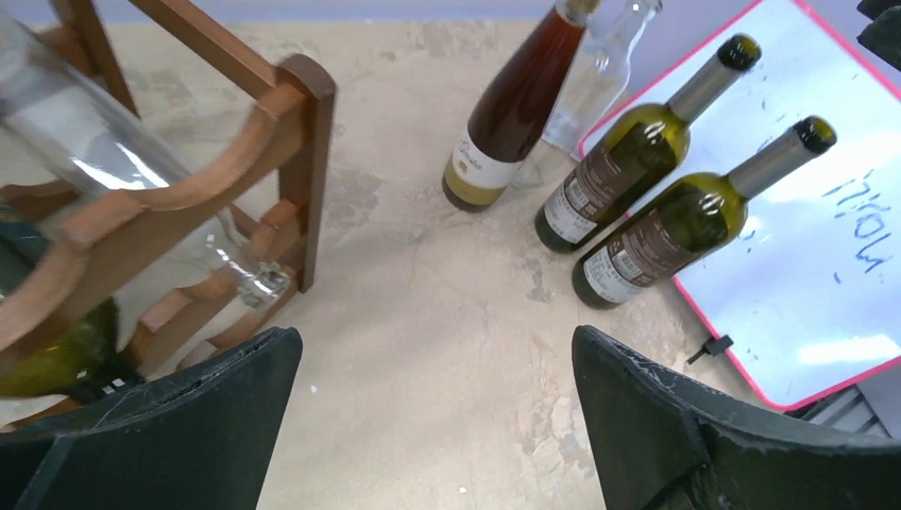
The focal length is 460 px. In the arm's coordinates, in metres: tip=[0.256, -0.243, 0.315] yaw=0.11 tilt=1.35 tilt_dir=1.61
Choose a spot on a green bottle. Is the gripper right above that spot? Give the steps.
Green bottle: pixel (680, 228)
Spot straight below the gripper: (342, 447)
Offset right in the picture ≈ 0.257 m
Offset up in the picture ≈ 0.172 m
Picture right, in the arm's axes = (cos(yaw), sin(yaw)) = (cos(0.11), sin(0.11)) = (0.994, 0.110)
Picture up, in the arm's axes = (-sin(yaw), cos(yaw)) = (-0.110, 0.994)
Move = offset right × picture right + offset up × picture up = 0.257 × (0.994, 0.110) + 0.172 × (-0.110, 0.994) = (0.237, 0.199) m
New position = tip + move = (0.256, -0.243) + (0.237, 0.199) = (0.493, -0.044) m
Length of the move = √(0.237² + 0.199²) = 0.309 m
Lined up (within 0.02 m)? 0.309 ≥ 0.02, so no
